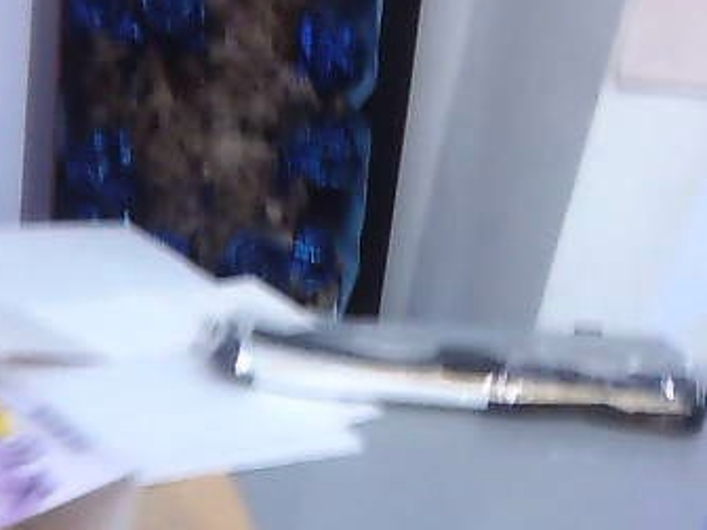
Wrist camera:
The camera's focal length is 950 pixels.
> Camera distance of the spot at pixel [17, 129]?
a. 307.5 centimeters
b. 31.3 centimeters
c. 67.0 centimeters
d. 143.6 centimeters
c.
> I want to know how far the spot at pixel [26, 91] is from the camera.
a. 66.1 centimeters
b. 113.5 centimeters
a.
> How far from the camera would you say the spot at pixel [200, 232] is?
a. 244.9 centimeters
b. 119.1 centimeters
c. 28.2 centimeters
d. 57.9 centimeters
d.
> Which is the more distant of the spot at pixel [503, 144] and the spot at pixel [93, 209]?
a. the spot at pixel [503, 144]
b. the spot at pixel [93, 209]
a.
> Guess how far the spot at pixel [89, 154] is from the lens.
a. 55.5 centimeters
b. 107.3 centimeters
a.
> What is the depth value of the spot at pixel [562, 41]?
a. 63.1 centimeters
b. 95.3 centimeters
a.
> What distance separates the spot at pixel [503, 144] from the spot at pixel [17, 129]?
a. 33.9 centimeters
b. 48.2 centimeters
a.
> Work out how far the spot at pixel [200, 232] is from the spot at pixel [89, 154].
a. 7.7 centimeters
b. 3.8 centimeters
a.
